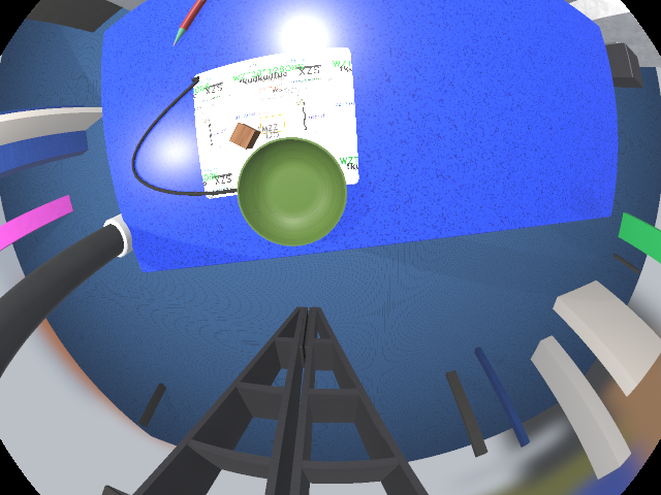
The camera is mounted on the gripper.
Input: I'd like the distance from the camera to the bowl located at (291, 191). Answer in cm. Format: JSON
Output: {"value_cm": 35.0}
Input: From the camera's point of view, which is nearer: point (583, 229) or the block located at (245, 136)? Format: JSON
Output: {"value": "block located at (245, 136)"}
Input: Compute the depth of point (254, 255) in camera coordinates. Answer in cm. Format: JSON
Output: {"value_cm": 40.0}
